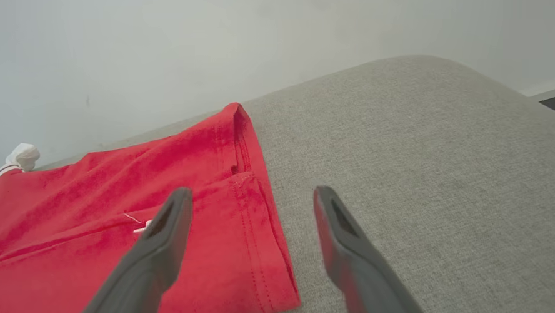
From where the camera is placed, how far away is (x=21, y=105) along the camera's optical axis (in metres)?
0.50

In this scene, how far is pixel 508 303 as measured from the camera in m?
0.14

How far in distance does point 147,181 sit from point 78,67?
0.38 metres

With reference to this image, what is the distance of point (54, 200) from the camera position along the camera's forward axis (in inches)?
9.56

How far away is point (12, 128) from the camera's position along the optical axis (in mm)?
521

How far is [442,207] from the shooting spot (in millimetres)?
183

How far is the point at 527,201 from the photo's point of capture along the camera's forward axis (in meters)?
0.18

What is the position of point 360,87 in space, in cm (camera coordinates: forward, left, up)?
(30.1, -7.9, 6.6)

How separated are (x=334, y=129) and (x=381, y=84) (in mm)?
90

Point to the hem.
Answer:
(250, 215)

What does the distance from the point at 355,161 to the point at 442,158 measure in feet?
0.19

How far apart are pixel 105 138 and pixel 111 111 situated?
0.06 metres

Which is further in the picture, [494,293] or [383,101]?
[383,101]

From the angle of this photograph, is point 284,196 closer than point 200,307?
No

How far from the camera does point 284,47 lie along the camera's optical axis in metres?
0.56

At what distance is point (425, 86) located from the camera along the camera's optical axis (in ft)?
0.96

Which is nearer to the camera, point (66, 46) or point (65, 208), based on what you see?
point (65, 208)

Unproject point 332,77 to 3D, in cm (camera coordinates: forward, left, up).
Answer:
(32.3, -5.6, 8.1)
